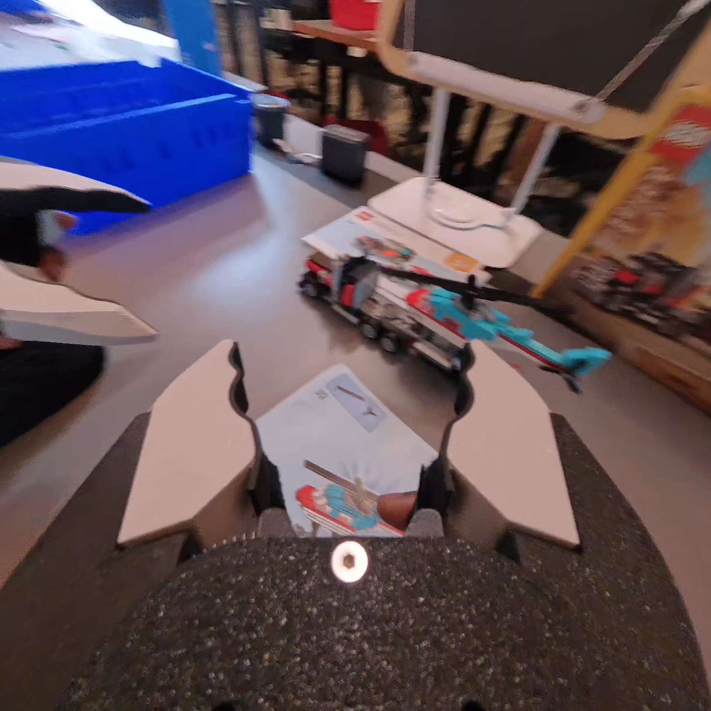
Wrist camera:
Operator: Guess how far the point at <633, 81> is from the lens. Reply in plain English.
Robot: Approximately 258mm.
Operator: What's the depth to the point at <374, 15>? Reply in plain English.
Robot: The point at <374, 15> sits about 1558mm away.
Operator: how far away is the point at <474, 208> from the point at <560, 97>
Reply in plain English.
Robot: Roughly 183mm.
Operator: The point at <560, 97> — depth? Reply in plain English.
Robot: 280mm or so.
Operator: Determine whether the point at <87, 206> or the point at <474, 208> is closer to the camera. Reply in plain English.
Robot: It looks like the point at <87, 206> is nearer.
